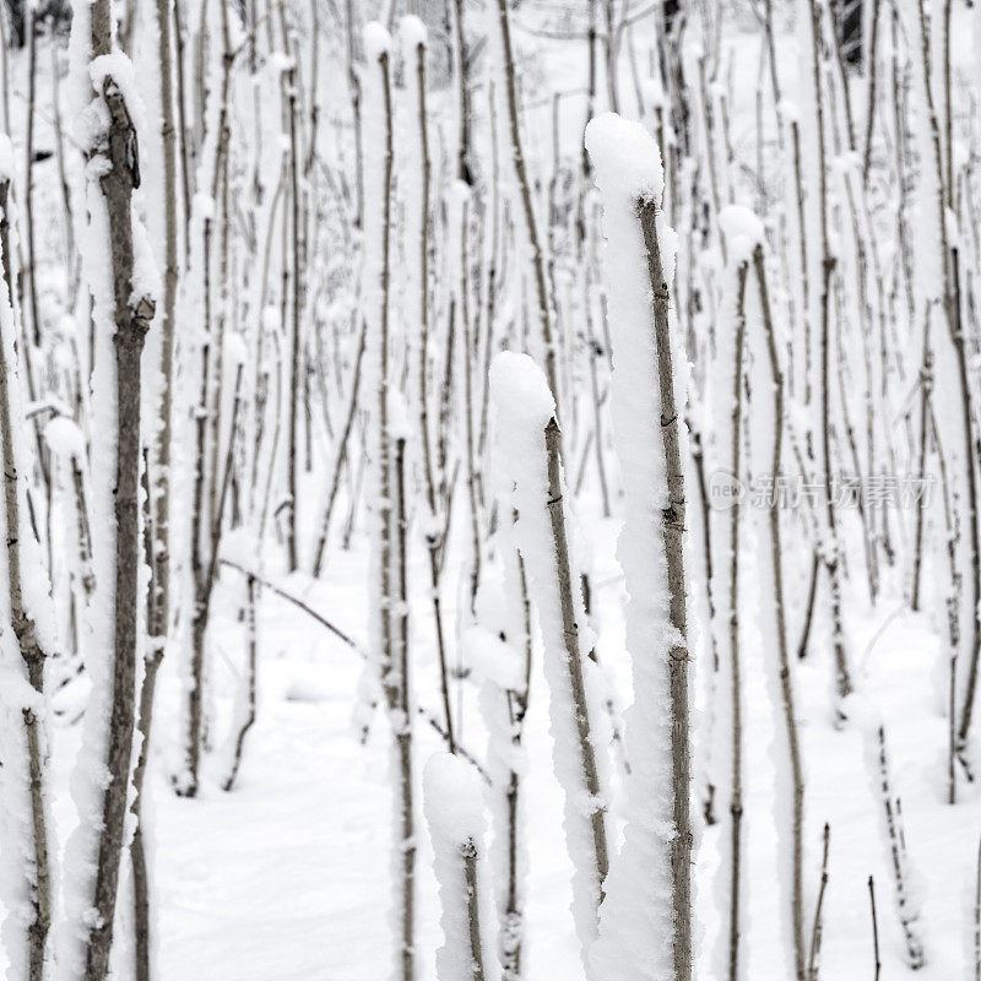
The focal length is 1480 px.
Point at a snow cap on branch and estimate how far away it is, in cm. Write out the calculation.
Position in the image: (624, 158)
Edge pixels: (596, 117), (655, 201)
Size in the image = √((655 - 596)² + (201 - 117)²) = 103 px
True size ≈ 8.0 cm
Distance = focal length × true size / size in the image = 1480 × 8.0 / 103 = 115.0 cm
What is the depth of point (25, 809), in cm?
147.5
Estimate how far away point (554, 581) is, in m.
1.332
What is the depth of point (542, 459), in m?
1.281
